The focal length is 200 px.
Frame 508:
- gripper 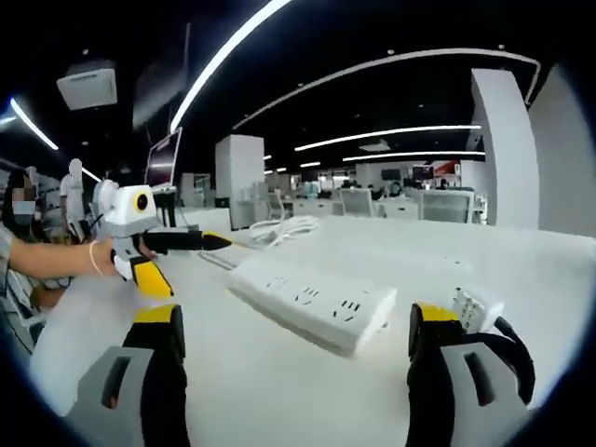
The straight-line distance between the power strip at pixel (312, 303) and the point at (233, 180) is 4.40 m.
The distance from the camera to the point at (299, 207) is 3.00 m.
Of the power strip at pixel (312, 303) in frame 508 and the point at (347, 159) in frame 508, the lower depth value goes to the power strip at pixel (312, 303) in frame 508.
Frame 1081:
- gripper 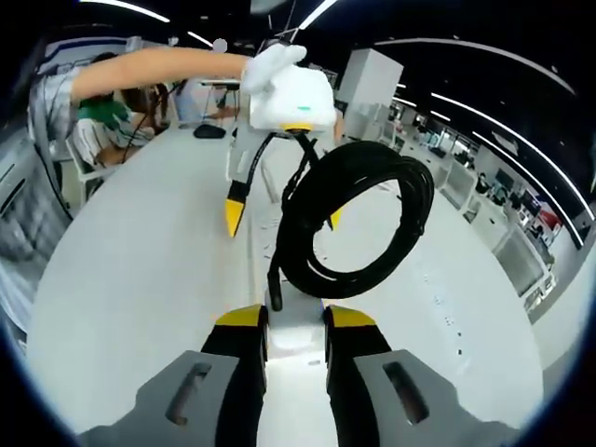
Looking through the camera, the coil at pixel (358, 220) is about 0.36 m away.
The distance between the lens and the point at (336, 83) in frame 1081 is 4.14 m.
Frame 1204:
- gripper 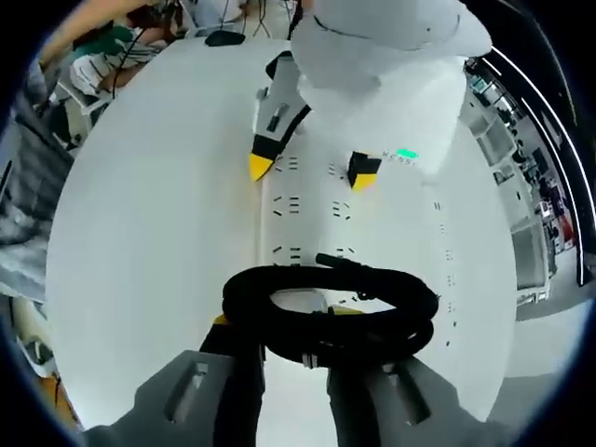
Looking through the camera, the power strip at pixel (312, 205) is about 0.18 m away.
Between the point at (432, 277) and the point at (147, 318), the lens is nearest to the point at (147, 318).
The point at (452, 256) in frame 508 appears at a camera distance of 0.31 m.
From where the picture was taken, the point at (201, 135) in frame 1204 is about 0.21 m away.
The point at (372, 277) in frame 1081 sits 0.12 m from the camera.
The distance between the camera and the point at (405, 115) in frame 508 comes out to 3.13 m.
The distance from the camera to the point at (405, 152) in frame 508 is 4.26 m.
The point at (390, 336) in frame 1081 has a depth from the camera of 0.19 m.
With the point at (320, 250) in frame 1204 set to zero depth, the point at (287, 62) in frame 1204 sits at -0.09 m.
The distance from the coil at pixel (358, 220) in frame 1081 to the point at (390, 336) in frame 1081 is 0.23 m.
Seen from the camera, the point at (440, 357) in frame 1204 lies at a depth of 0.19 m.
